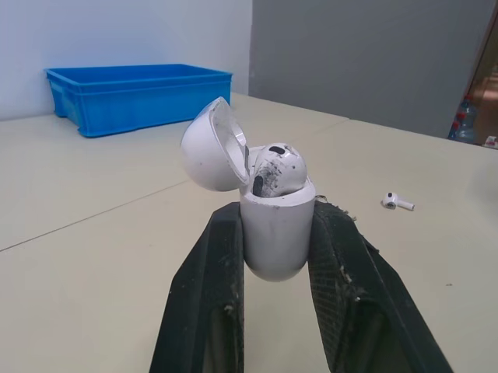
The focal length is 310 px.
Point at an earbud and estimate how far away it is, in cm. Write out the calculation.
Position in the image: (281, 171)
Endpoints: (279, 143), (279, 196)
Apparent size = 196 - 143 = 53 px
Real size ≈ 1.4 cm
Distance from the camera = focal length * real size / apparent size = 310 * 1.4 / 53 = 8.2 cm
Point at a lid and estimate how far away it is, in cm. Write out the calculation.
Position in the image: (215, 151)
Endpoints: (196, 116), (233, 189)
Apparent size = sqrt((233 - 196)^2 + (189 - 116)^2) = 82 px
Real size ≈ 2.0 cm
Distance from the camera = focal length * real size / apparent size = 310 * 2.0 / 82 = 7.6 cm
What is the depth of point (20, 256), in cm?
22.8
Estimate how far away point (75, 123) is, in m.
0.53
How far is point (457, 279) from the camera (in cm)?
22.2
